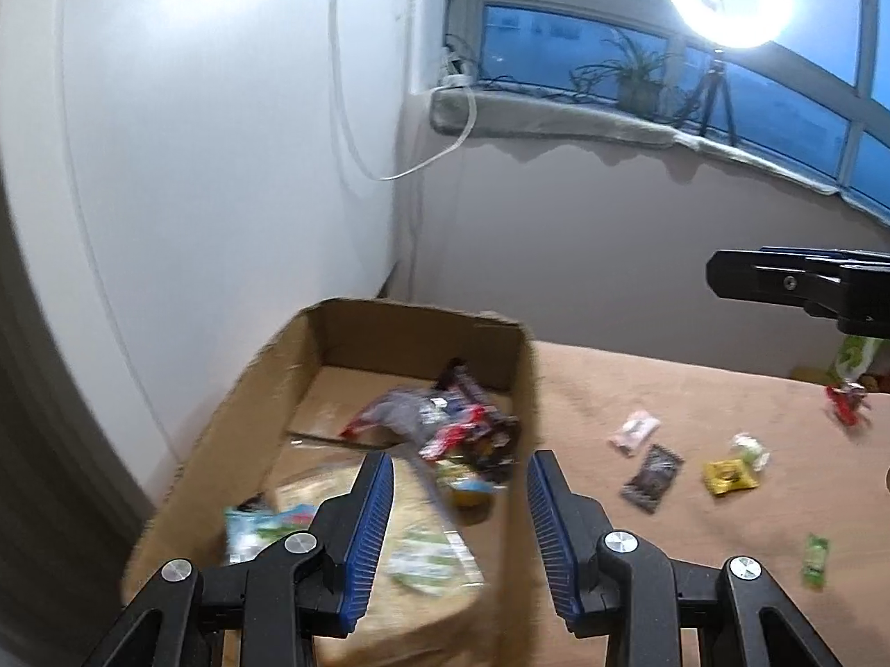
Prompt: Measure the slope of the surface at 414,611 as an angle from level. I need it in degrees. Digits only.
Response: 5

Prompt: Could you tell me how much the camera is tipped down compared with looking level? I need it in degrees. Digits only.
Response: 35

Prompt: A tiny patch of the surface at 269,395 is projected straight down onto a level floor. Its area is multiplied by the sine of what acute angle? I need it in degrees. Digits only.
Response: 12

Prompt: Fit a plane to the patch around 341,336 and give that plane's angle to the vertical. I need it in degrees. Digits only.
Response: 8

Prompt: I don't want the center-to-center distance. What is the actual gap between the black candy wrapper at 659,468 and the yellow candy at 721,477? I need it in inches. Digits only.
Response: 0.9

